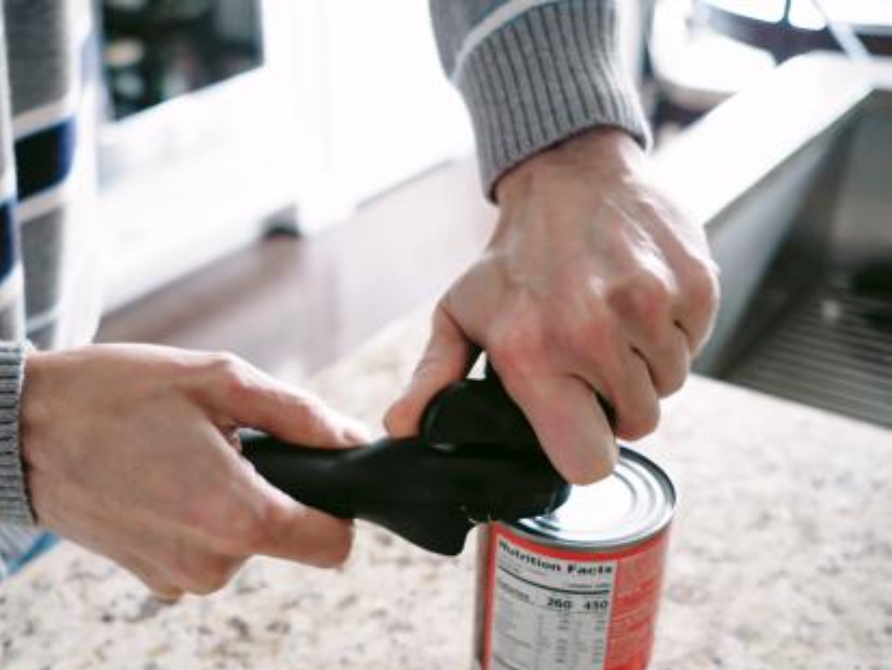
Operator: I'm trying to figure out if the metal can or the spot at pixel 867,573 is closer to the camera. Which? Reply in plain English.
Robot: Pretty sure it's the metal can.
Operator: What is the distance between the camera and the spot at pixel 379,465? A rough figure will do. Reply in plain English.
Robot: The spot at pixel 379,465 sits about 682 mm away.
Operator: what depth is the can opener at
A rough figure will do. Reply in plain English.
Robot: The can opener sits about 668 mm away.
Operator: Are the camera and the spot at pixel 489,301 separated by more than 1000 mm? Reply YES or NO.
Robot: NO
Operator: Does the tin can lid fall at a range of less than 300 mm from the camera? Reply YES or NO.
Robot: NO
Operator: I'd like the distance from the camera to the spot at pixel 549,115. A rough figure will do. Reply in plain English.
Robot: Around 788 mm.
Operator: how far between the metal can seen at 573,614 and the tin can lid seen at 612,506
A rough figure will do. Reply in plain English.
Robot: About 48 mm apart.
